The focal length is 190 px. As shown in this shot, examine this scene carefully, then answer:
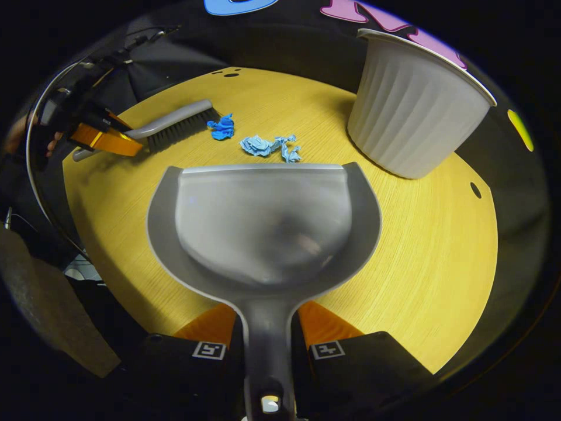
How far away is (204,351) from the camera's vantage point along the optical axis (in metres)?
0.055

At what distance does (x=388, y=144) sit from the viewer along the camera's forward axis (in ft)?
0.715

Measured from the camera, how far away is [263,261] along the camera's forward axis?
0.521 feet

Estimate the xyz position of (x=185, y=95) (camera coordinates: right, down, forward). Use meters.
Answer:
(-0.254, -0.370, 0.378)

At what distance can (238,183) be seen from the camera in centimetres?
18.0

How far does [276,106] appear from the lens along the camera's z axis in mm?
334

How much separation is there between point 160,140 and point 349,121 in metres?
0.337

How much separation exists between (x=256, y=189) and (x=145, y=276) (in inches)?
7.08

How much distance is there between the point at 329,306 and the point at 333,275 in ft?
0.217

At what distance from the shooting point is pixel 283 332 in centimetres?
8.7

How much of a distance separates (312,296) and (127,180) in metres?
0.333

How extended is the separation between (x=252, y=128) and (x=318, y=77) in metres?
0.360

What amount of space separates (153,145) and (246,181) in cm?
23.0

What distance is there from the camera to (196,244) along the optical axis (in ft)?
0.512

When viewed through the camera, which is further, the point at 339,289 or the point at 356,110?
the point at 356,110

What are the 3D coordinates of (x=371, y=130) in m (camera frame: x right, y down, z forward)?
(0.136, -0.132, 0.226)

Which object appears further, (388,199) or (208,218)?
(388,199)

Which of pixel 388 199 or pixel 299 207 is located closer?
pixel 299 207

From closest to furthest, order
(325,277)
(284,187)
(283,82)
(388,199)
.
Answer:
(325,277) → (284,187) → (388,199) → (283,82)

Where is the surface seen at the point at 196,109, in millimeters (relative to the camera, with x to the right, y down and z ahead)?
(-137, -195, 249)

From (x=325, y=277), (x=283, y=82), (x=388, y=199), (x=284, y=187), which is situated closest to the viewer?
(x=325, y=277)

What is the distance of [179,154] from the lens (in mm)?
263

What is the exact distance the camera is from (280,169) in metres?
0.181
